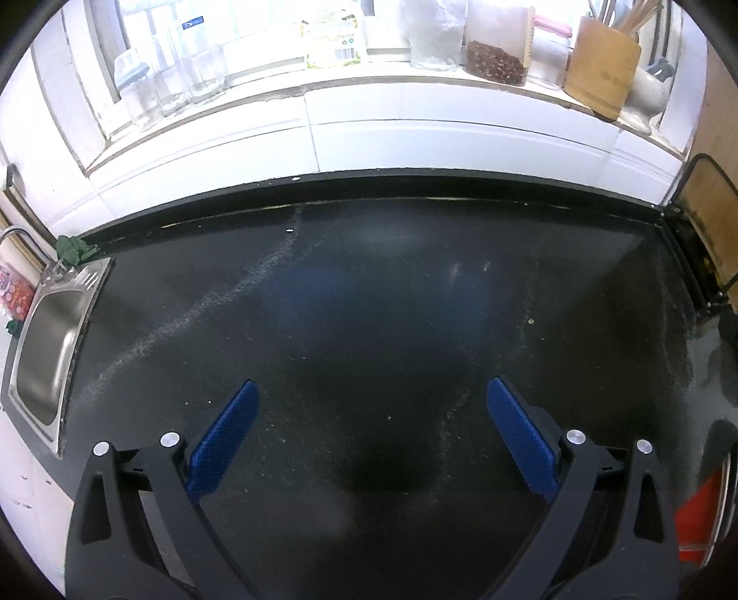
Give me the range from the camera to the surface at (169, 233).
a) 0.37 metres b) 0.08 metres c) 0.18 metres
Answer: a
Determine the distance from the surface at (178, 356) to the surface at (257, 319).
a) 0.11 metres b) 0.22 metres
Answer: a
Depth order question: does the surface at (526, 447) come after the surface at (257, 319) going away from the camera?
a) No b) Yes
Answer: a
